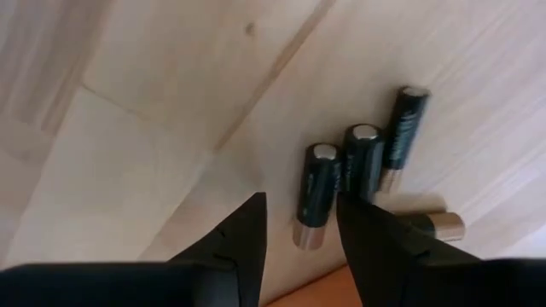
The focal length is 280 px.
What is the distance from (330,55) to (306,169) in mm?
42

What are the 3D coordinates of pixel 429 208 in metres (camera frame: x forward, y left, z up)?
(0.138, -0.078, -0.027)

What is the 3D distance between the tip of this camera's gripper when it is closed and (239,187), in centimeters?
2.6

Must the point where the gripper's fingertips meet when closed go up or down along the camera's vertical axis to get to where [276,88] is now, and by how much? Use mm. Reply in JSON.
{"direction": "up", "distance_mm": 40}

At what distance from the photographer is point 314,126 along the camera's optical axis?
0.101 metres

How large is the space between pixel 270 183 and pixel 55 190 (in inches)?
3.17

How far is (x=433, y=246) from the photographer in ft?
0.206

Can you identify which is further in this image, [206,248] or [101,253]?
[101,253]

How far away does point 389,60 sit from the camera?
9.1 centimetres

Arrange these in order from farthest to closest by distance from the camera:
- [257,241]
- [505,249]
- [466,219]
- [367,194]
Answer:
[505,249] > [466,219] > [367,194] > [257,241]

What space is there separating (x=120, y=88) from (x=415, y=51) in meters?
0.095

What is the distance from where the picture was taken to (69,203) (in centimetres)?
10.5

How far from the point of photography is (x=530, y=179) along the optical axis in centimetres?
13.7

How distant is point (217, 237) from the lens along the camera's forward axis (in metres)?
0.067

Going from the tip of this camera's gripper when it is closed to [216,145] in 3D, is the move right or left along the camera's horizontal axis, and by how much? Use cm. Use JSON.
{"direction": "left", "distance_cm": 3.2}

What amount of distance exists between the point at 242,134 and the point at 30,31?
6.4 centimetres

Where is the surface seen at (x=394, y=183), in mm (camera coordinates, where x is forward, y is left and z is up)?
(113, -50, -12)

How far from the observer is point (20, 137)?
88 mm

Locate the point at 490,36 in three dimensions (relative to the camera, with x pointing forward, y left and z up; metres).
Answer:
(0.091, -0.073, 0.040)

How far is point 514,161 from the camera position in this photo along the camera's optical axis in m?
0.128

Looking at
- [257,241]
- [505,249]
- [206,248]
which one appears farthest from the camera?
[505,249]

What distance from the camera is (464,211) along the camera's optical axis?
14.4cm

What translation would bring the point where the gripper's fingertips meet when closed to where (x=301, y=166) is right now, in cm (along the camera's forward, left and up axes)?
(0.2, 0.0, 1.3)

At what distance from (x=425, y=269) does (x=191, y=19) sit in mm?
83

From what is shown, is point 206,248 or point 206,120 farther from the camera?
point 206,120

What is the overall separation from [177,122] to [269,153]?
3.5 centimetres

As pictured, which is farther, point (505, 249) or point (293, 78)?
point (505, 249)
